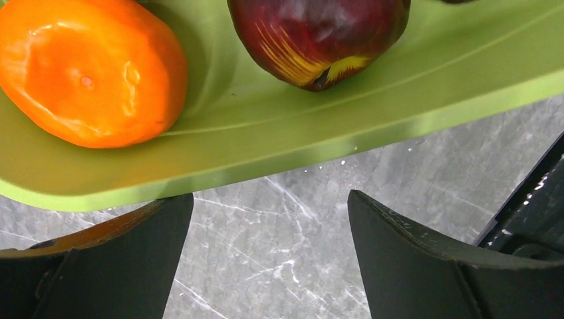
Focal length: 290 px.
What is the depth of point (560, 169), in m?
0.186
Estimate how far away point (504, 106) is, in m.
0.103
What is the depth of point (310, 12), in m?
0.108
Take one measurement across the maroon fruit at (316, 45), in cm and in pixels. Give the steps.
Real span ≈ 6.6 cm
Edges: (244, 45), (392, 45)
Apparent span = 392 − 244 = 148 px
